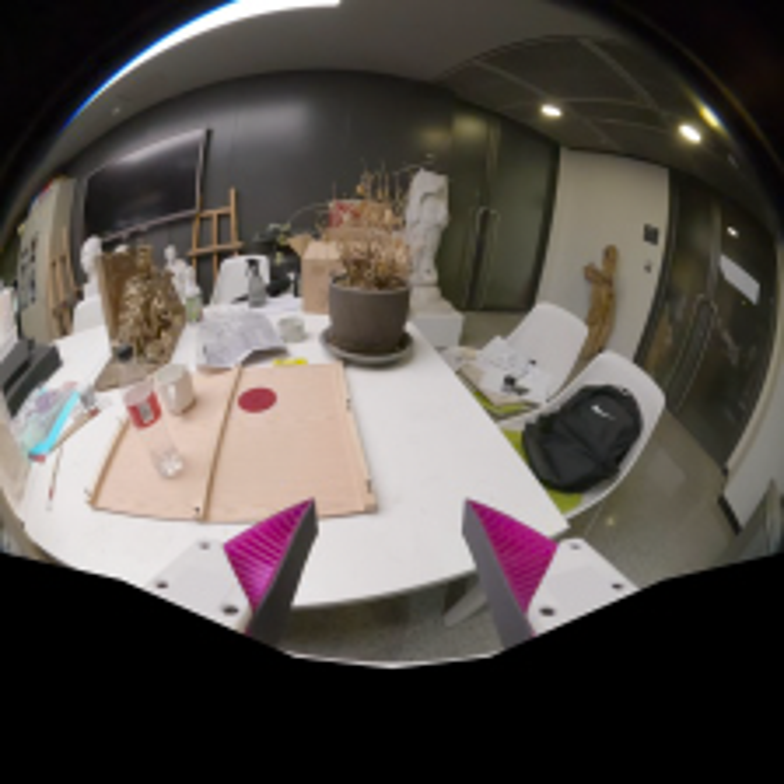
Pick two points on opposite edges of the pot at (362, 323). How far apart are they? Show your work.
Physical size ≈ 19.4 cm
Edge pixels: (330, 315), (403, 323)
Size in the image = √((403 − 330)² + (323 − 315)²) = 73 px
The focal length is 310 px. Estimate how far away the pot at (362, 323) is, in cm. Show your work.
Distance from the camera = focal length × physical size / size in the image = 310 × 19.4 / 73 = 82.4 cm
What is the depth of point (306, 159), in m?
1.953
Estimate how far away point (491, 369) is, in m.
1.424
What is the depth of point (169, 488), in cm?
40.5
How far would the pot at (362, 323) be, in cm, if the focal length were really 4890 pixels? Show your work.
Distance from the camera = focal length × physical size / size in the image = 4890 × 19.4 / 73 = 1299.5 cm
